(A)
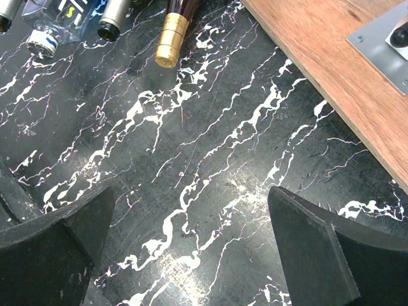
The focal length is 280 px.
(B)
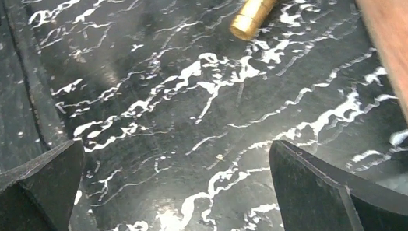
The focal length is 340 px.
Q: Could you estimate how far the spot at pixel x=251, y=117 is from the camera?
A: 0.393 m
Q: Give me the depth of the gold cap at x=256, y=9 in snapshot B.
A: 0.371 m
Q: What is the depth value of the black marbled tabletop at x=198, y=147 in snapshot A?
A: 0.349 m
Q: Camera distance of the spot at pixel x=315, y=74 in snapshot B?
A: 0.395 m
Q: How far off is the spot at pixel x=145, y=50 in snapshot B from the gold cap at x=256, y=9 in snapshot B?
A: 0.154 m
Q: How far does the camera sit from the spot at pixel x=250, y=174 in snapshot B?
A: 0.376 m
